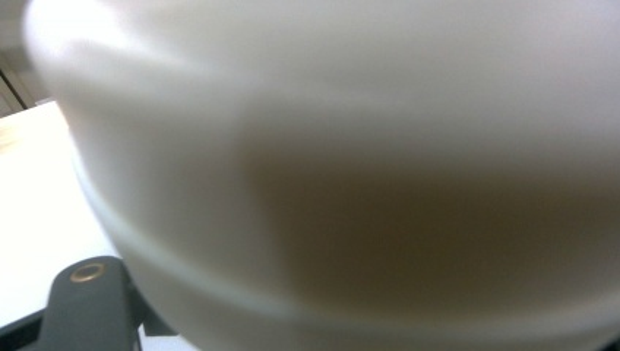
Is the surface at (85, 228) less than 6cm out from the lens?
No

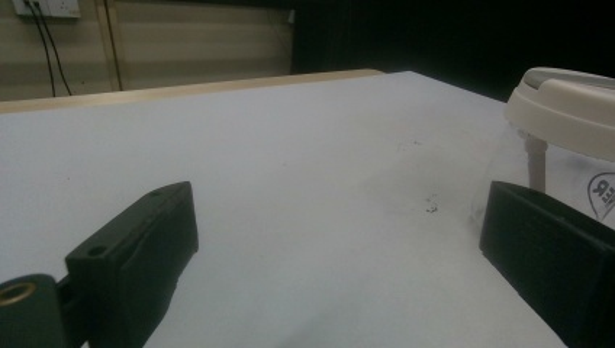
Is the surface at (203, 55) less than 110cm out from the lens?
No

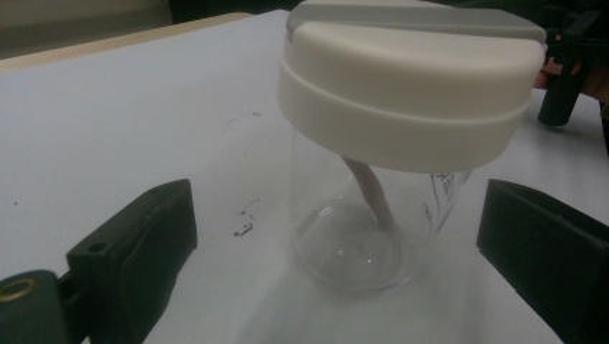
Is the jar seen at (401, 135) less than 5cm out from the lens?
No

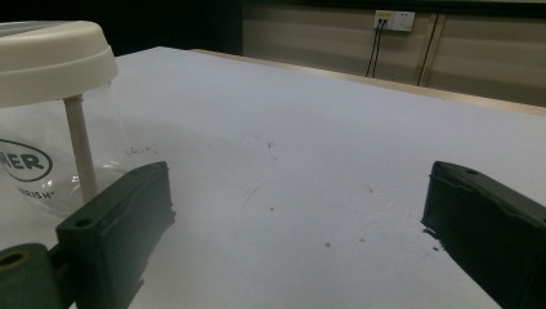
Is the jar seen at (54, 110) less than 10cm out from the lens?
No

